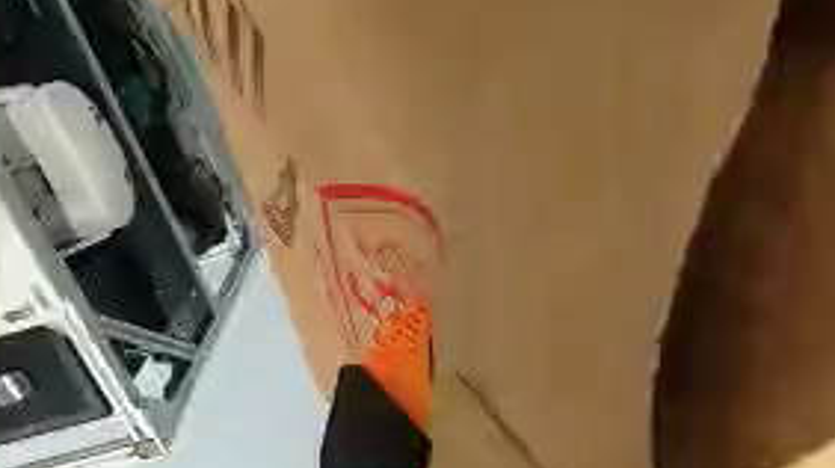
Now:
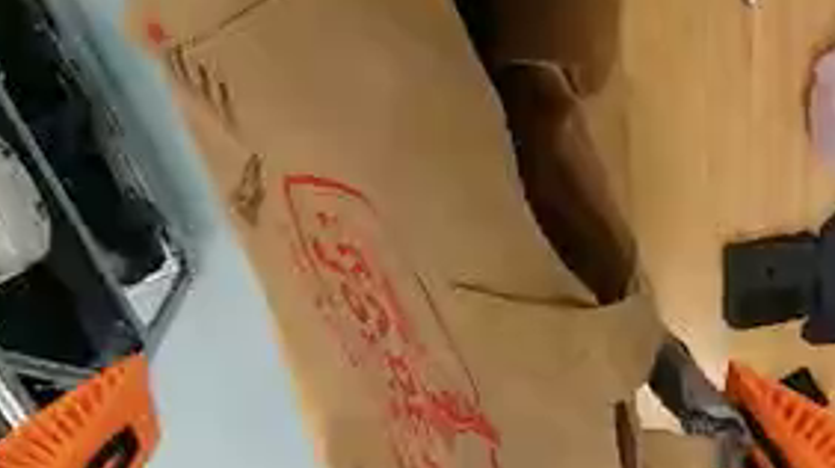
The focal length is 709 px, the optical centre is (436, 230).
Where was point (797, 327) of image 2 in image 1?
out of view
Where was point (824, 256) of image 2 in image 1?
out of view
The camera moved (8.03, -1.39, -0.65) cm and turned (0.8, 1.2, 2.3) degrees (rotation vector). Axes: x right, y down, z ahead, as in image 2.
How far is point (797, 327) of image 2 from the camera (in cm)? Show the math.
Match in image 1: out of view, so can't triangulate
Depth by eye ≈ 49.6 cm
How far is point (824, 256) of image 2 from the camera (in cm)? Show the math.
Match in image 1: out of view, so can't triangulate
Depth by eye ≈ 46.1 cm
